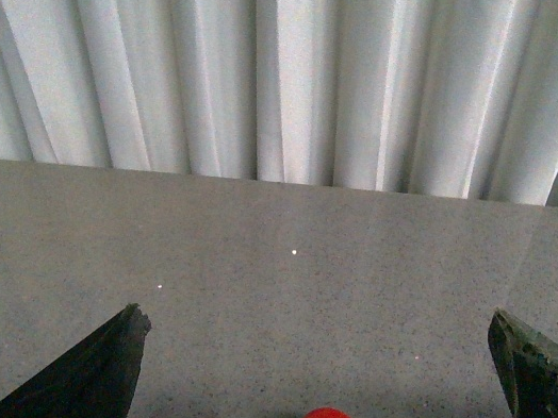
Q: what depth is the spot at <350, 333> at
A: 426 mm
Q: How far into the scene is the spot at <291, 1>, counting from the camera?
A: 588 mm
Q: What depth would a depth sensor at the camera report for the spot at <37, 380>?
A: 72 mm
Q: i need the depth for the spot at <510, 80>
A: 630 mm
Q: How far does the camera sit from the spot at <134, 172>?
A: 802 mm
